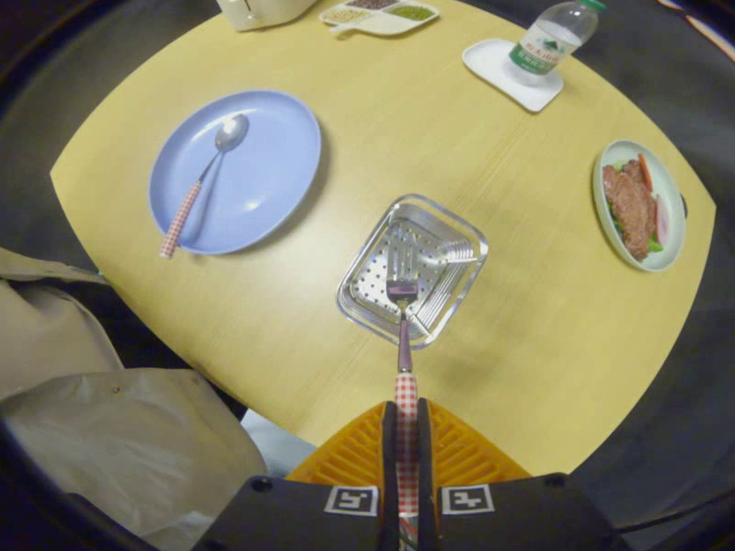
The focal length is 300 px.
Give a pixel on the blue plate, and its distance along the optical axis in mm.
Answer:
(265, 175), 300 mm

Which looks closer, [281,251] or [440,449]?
[440,449]

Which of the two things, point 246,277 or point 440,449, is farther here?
point 246,277

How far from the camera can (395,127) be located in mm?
301

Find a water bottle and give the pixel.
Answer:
(554, 37)

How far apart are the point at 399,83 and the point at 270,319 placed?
35.3cm

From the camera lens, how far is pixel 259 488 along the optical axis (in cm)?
6.4

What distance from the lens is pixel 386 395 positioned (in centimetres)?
30.1

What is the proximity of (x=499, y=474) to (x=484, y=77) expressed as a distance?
1.445 ft

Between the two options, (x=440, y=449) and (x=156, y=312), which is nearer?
(x=440, y=449)

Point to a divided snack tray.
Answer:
(378, 15)

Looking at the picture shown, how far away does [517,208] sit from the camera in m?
0.294

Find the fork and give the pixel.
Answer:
(403, 304)

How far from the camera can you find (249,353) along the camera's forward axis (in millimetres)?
312

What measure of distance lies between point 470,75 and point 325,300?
14.65 inches

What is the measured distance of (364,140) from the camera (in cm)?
30.2

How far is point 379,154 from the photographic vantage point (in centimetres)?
30.2

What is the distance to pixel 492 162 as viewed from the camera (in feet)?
0.969

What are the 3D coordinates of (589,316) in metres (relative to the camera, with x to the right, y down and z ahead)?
(0.265, 0.056, 0.289)

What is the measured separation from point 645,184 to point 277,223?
455 mm

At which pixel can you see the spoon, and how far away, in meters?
[233,132], 0.292 meters

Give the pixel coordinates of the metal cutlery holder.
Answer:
(458, 244)

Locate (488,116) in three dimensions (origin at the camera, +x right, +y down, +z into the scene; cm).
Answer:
(13.7, -22.4, 29.4)
